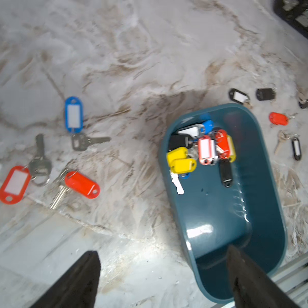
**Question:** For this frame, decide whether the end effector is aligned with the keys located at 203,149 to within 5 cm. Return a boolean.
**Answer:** False

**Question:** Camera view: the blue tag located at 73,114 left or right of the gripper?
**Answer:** Left.

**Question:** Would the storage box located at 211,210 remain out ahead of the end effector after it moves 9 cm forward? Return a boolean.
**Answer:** True

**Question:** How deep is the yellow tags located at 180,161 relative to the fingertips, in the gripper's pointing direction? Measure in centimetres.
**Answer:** 17.4 cm.

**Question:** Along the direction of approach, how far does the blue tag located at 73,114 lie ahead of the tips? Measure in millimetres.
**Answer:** 173 mm.

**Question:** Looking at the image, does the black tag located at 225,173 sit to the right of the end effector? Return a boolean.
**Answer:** True

